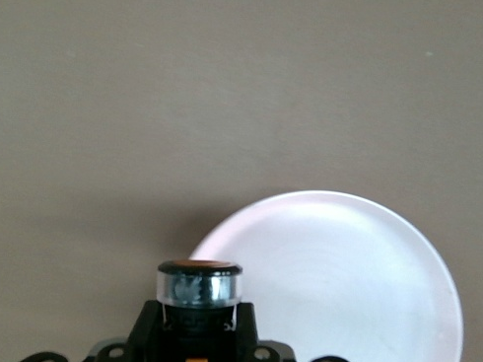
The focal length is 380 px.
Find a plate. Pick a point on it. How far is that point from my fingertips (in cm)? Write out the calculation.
Where the fingertips would meet: pixel (201, 326), depth ≈ 16.4 cm
Plate: pixel (345, 281), depth ≈ 25.2 cm
Ahead = object depth - fingertip depth = 25.2 - 16.4 = 8.8 cm
Right of the fingertips ≈ 9.0 cm
Down from the fingertips ≈ 0.3 cm
Total distance = √(ahead² + right² + down²) = √(8.8² + 9.0² + 0.3²) = 12.6 cm
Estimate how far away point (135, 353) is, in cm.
12.0
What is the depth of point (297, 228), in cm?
25.0
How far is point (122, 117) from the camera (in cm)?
26.3
